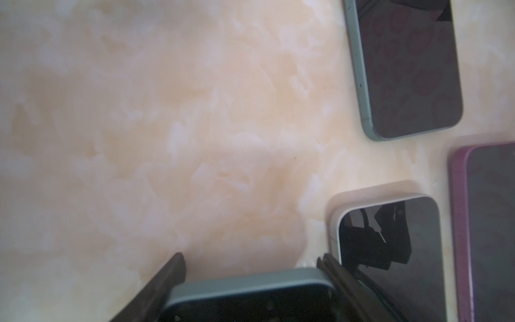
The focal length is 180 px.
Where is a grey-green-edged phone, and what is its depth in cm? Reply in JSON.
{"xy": [401, 32], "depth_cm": 10.5}
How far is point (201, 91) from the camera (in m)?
0.095
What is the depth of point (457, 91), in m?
0.111
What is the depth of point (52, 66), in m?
0.084
